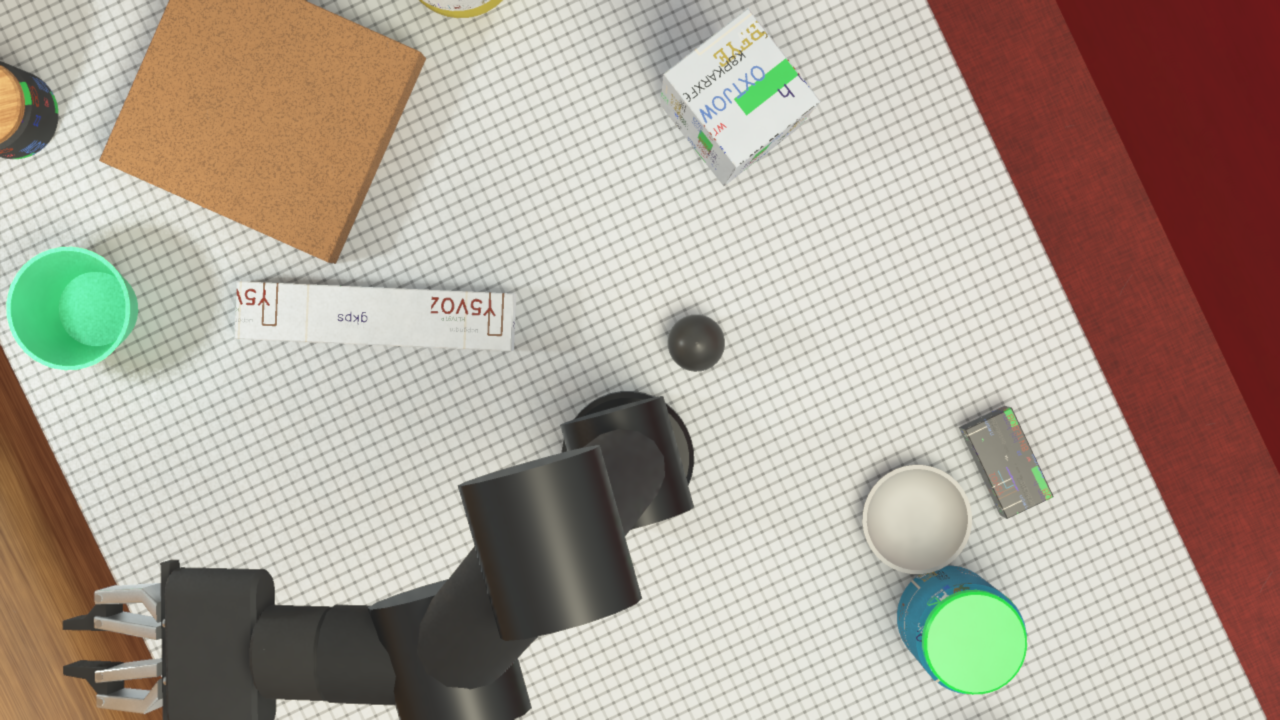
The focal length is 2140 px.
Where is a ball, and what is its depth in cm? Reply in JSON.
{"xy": [696, 343], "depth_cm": 156.7}
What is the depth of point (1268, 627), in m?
2.300
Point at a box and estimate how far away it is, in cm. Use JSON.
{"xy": [265, 115], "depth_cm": 156.4}
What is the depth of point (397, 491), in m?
1.612
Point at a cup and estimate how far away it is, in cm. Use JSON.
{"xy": [70, 308], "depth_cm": 160.5}
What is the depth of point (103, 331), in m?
1.606
